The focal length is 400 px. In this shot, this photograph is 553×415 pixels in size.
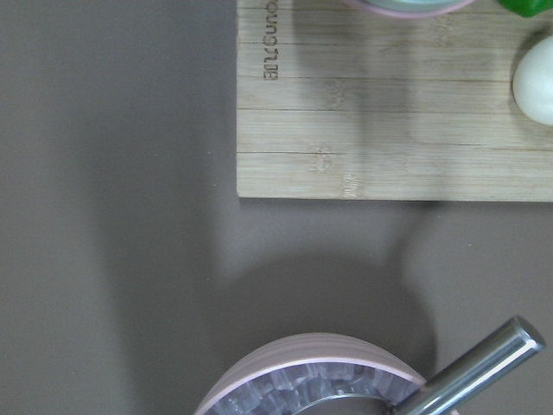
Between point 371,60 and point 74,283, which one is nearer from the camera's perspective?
point 371,60

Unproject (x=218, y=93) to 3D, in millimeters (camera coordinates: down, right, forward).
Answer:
(-84, -45, 300)

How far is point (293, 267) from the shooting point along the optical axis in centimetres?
32.3

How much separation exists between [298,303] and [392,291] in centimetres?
7.7

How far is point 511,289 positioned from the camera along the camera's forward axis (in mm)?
325

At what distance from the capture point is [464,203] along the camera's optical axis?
1.025ft

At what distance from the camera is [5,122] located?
305 mm

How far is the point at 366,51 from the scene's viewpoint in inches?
10.97

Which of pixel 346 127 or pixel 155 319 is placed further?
pixel 155 319

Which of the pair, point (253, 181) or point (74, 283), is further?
point (74, 283)

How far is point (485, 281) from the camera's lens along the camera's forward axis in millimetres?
324

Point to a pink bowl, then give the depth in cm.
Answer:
[311, 377], 25.4 cm

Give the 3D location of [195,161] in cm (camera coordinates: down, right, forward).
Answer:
(-3.5, -6.3, 30.9)

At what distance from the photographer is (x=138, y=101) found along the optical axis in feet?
0.99

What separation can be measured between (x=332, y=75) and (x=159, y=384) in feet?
0.94

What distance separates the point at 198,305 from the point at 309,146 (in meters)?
0.16

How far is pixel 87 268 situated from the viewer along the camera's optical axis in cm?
32.5

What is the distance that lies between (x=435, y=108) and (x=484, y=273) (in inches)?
5.54
